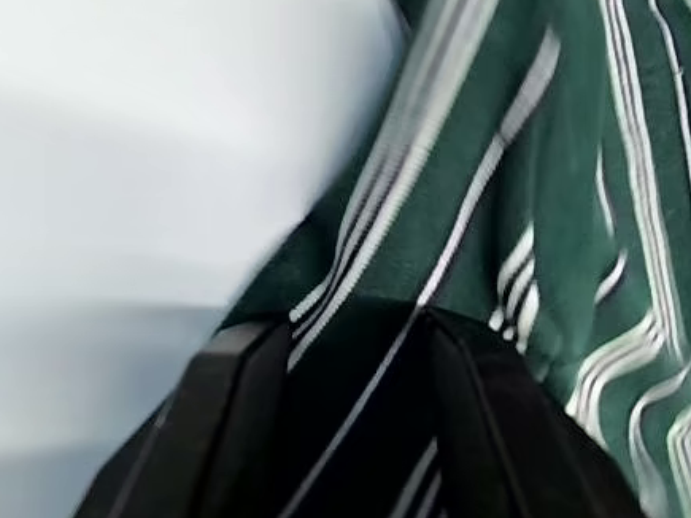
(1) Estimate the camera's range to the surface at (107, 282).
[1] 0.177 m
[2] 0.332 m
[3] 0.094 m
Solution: 3
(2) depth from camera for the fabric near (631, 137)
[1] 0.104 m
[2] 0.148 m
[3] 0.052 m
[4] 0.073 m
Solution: 2
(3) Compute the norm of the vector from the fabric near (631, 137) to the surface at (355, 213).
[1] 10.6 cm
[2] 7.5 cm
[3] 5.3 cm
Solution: 1
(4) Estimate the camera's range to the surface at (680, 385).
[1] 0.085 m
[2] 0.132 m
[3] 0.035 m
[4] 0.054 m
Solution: 2
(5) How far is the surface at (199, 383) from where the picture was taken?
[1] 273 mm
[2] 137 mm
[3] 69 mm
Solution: 3
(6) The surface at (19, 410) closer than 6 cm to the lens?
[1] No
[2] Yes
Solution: 1
